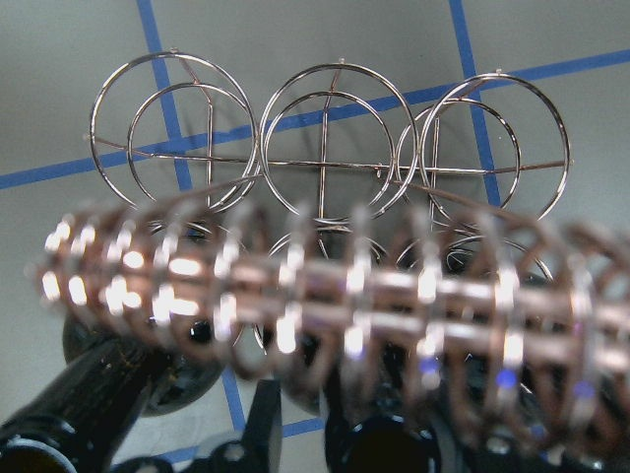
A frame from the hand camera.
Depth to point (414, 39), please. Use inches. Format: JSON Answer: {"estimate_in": 13.9}
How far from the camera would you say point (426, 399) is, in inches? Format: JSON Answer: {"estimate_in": 4.8}
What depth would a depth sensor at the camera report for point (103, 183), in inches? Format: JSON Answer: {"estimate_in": 13.6}
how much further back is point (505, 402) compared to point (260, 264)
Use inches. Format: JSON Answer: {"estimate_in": 2.4}
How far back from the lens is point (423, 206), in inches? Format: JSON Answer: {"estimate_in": 14.1}
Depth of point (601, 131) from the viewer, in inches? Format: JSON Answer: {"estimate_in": 14.4}
